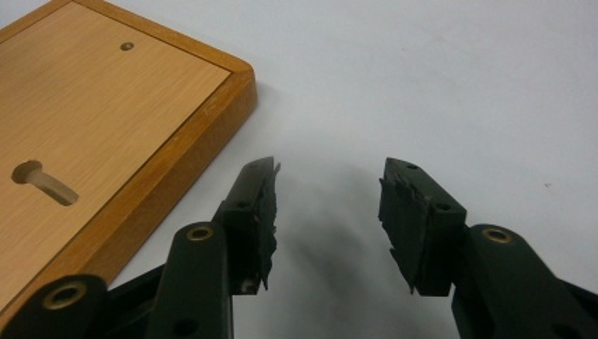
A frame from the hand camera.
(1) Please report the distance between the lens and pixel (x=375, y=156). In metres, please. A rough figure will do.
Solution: That's 0.14 m.
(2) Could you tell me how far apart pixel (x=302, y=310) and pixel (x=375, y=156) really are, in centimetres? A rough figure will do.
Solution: 7 cm or so.
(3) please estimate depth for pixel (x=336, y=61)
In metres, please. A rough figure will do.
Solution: 0.17 m, roughly.
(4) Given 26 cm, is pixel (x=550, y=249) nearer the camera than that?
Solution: Yes
